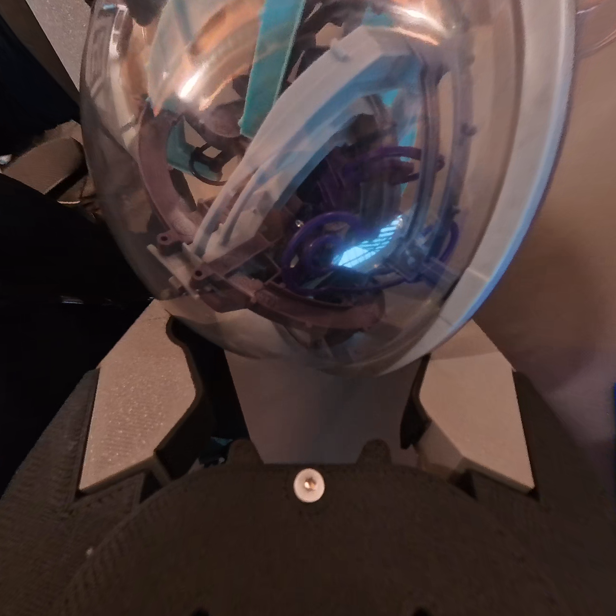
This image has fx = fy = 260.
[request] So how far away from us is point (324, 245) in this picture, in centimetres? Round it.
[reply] around 7 centimetres
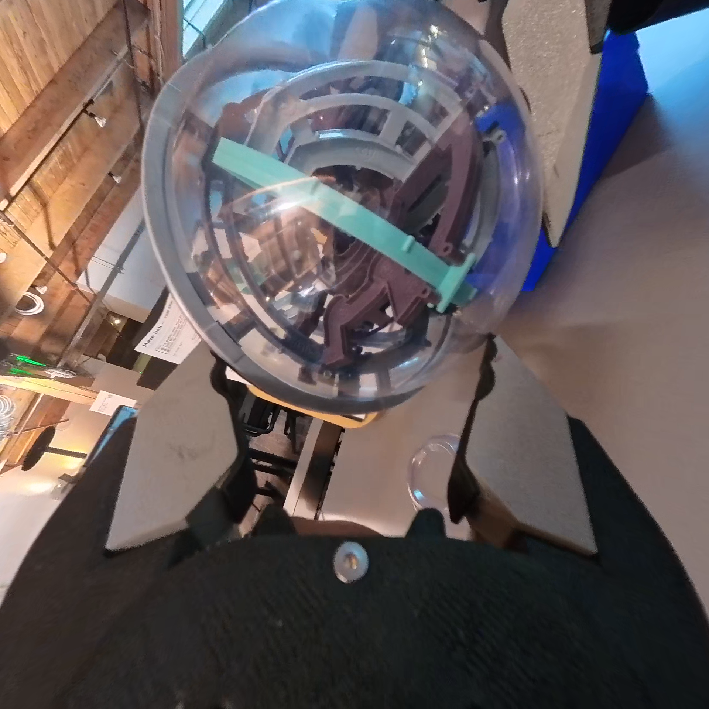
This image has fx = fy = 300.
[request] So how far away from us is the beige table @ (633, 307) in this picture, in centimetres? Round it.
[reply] around 28 centimetres
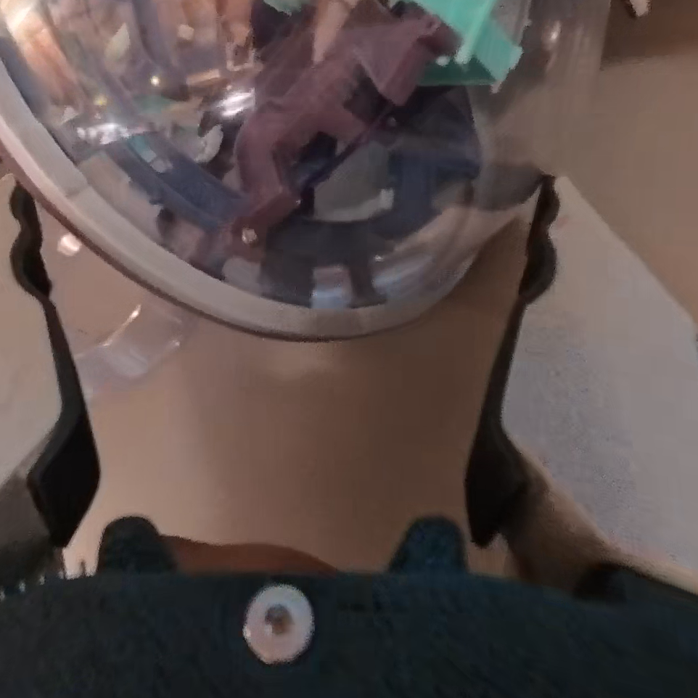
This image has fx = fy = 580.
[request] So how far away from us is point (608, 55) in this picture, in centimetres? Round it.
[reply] around 20 centimetres
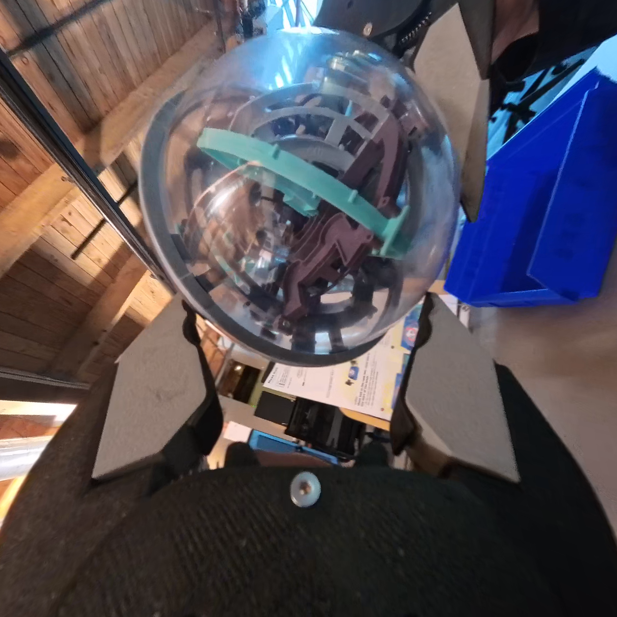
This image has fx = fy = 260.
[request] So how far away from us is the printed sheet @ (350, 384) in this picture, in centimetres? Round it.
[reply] around 56 centimetres
